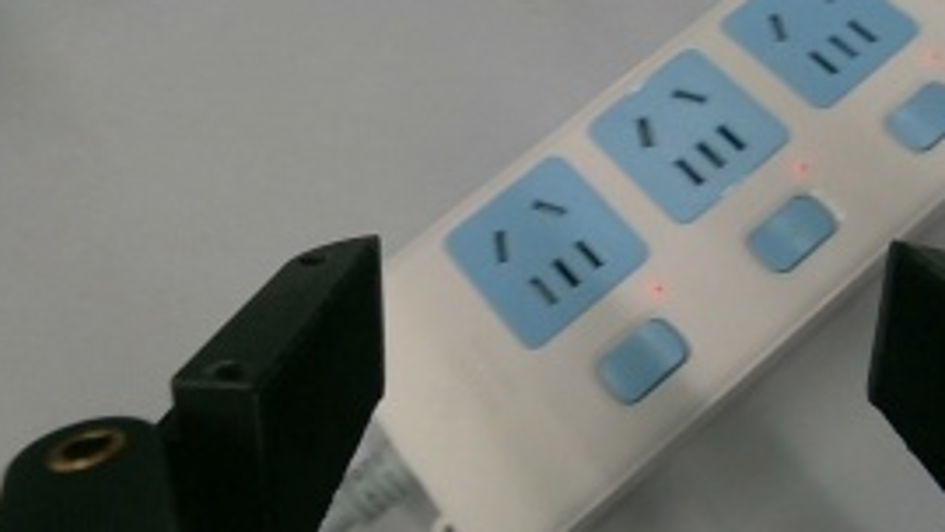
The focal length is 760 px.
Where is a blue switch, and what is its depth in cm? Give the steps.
Pixel: (649, 355)
Edge pixels: (609, 389), (673, 334)
Span in the image = √((673 − 609)² + (389 − 334)²) = 84 px
Real span ≈ 1.7 cm
Distance from the camera = focal length × real span ÷ span in the image = 760 × 1.7 ÷ 84 = 15.4 cm
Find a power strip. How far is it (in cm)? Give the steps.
Pixel: (600, 292)
Edge pixels: (585, 112), (778, 343)
Span in the image = √((778 − 585)² + (343 − 112)²) = 301 px
Real span ≈ 6.8 cm
Distance from the camera = focal length × real span ÷ span in the image = 760 × 6.8 ÷ 301 = 17.2 cm
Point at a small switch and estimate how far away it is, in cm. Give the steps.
Pixel: (796, 229)
Edge pixels: (759, 260), (824, 207)
Span in the image = √((824 − 759)² + (260 − 207)²) = 84 px
Real span ≈ 1.8 cm
Distance from the camera = focal length × real span ÷ span in the image = 760 × 1.8 ÷ 84 = 16.3 cm
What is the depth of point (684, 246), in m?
0.163
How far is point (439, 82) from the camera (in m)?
0.224
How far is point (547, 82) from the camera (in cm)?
21.8
